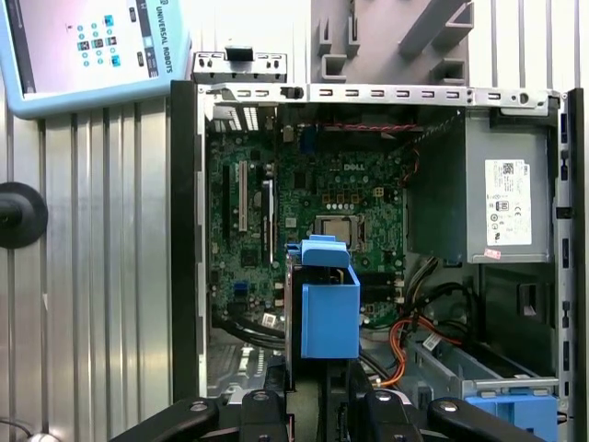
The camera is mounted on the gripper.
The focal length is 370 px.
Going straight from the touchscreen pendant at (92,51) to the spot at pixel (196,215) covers 0.295 m.
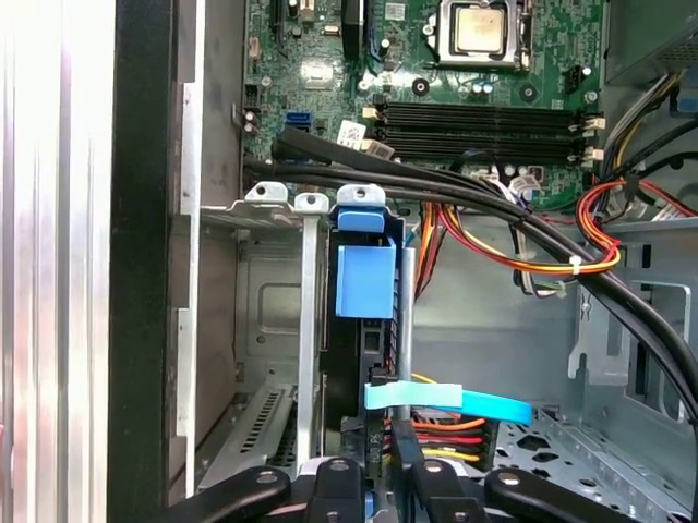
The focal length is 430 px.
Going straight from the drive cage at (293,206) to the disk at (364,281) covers 0.037 m.
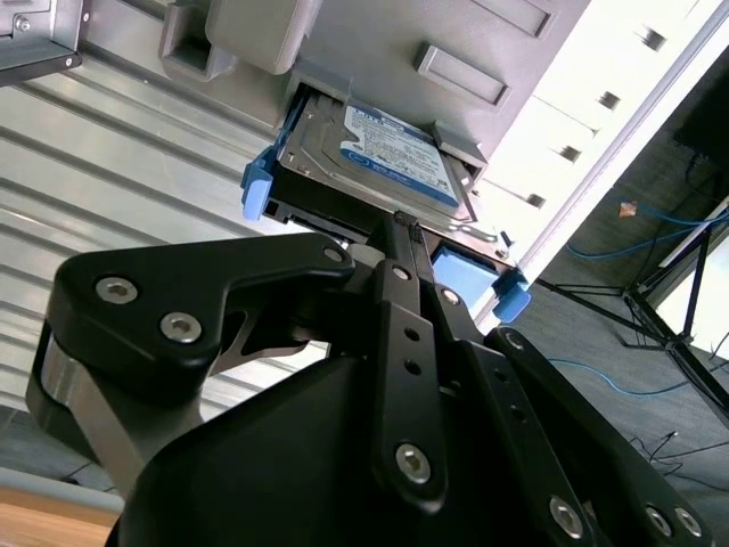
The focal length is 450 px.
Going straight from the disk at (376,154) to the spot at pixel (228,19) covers 0.087 m.
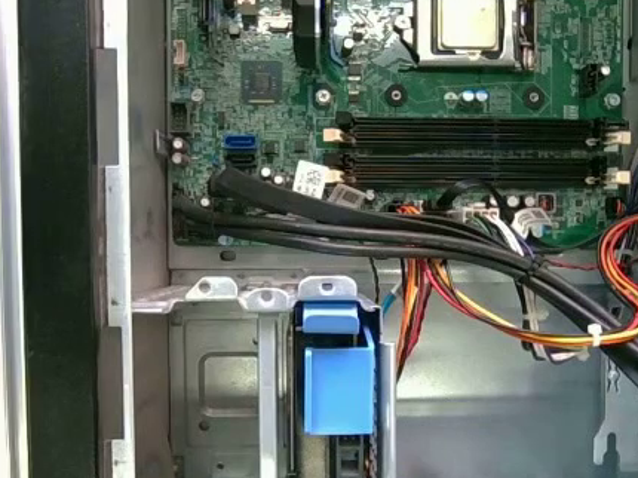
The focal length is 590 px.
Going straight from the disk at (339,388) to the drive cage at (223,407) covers 0.171 m.
